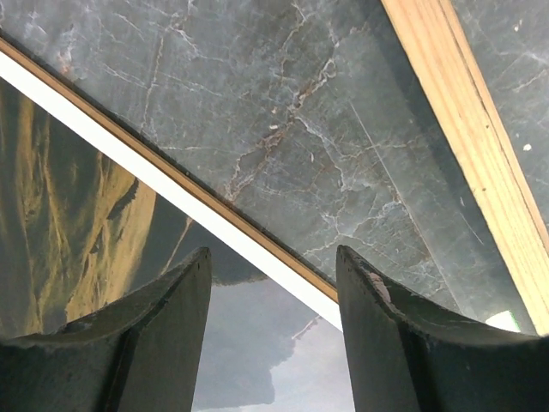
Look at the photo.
i need the depth for point (x=75, y=249)
I need it in centimeters. Just the number. 22
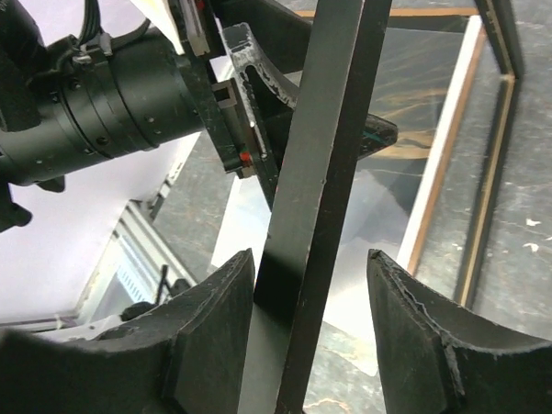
i need the depth for point (x=456, y=191)
I need it in centimeters. Just the number. 42
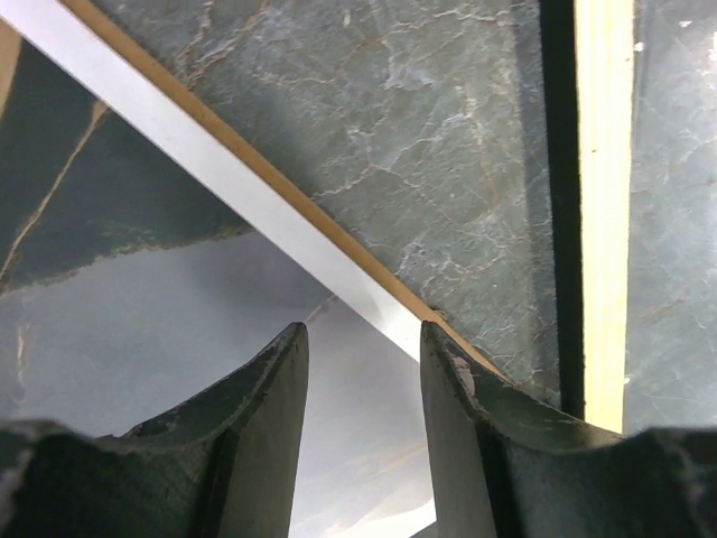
i need the depth for point (x=596, y=131)
I need it in centimeters. Just the number. 11
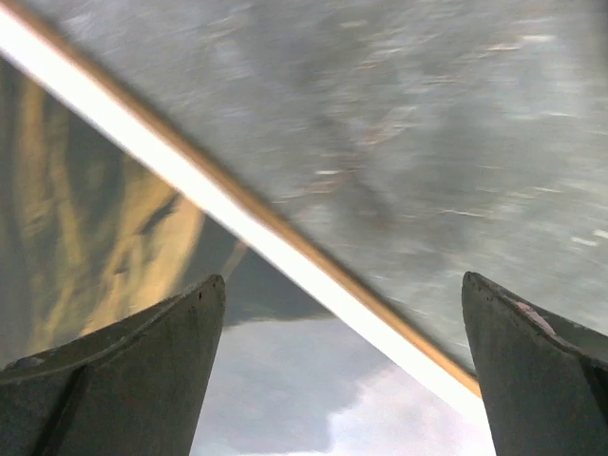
i need the depth for point (x=125, y=366)
I need it in centimeters. Just the number. 9
